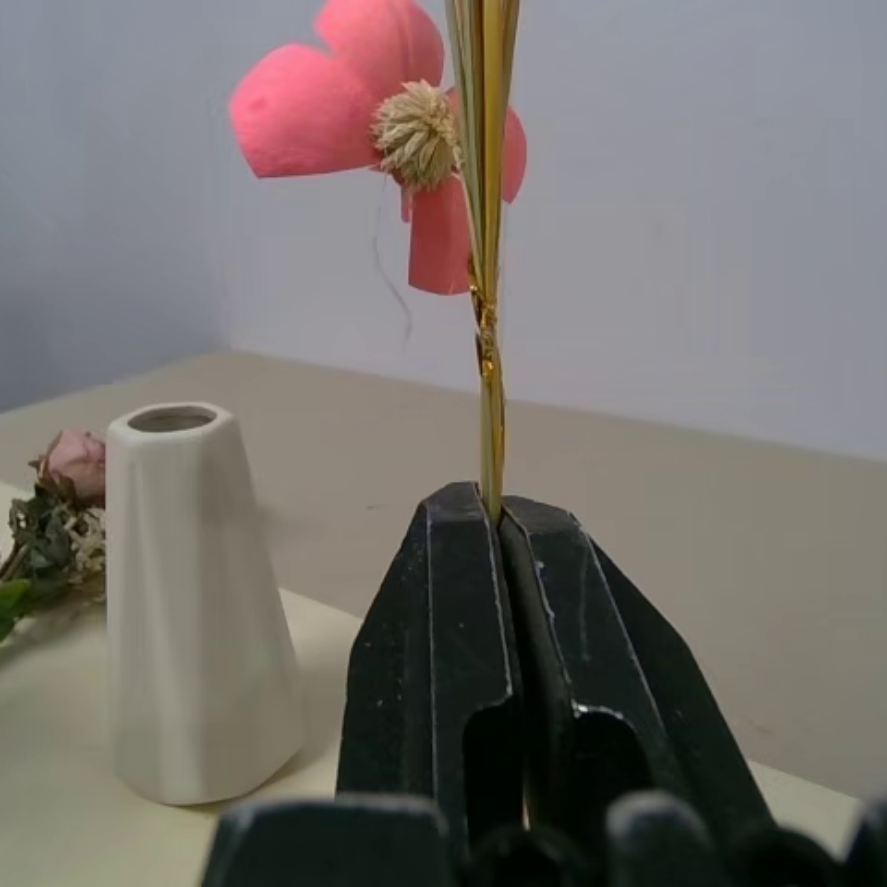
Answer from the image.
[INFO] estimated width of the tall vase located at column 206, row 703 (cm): 6
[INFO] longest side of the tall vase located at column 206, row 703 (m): 0.15
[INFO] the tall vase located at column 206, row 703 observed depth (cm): 26
